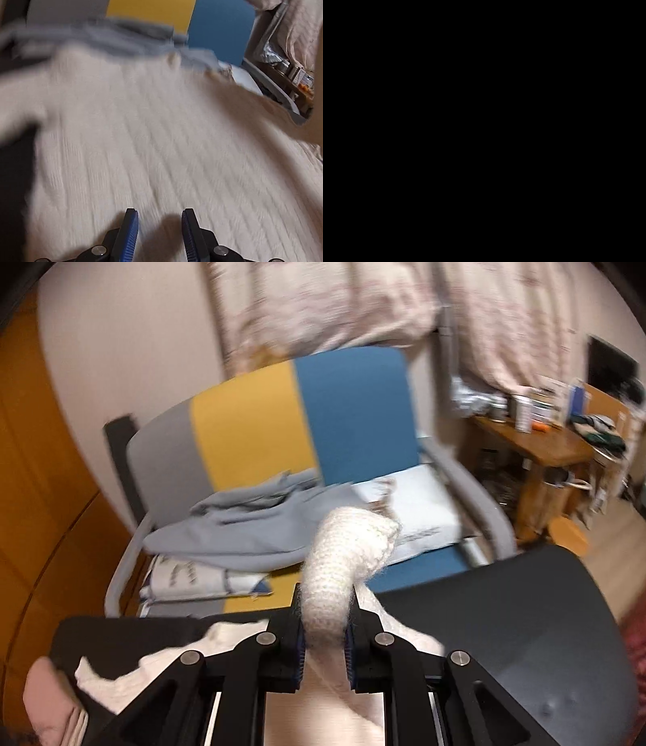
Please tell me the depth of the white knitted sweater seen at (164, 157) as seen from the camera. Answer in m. About 0.164 metres
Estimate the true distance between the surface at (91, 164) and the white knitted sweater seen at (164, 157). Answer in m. About 0.062 metres
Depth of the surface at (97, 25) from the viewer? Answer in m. About 0.671 metres
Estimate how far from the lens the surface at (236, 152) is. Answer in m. About 0.202 metres
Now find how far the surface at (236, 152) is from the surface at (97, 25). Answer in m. About 0.742 metres
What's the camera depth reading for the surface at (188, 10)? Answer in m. About 0.780 metres
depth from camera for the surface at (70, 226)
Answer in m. About 0.097 metres
